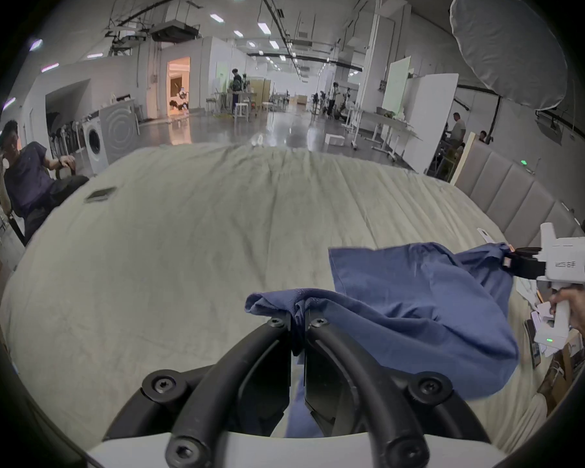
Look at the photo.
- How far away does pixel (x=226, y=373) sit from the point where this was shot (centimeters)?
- 5.1 cm
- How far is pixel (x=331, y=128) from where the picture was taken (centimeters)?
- 425.5 cm
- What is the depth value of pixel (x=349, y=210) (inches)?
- 17.4 in
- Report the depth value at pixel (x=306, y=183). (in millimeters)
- 527 mm
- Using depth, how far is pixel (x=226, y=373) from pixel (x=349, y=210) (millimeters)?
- 437 mm
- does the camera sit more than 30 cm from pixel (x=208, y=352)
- No
